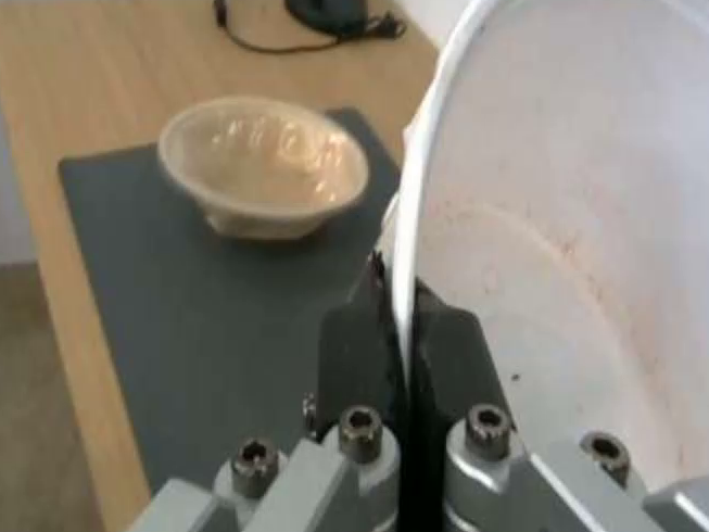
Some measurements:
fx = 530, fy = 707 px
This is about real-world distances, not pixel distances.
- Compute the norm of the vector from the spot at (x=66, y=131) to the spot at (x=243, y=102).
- 20.4 cm
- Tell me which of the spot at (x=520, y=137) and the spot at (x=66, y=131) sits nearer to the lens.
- the spot at (x=520, y=137)
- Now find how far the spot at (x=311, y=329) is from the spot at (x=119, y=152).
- 27.2 cm
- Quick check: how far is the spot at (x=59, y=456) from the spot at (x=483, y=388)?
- 120.9 cm
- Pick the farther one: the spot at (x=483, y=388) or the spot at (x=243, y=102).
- the spot at (x=243, y=102)
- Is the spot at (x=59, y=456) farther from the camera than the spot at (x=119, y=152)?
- yes
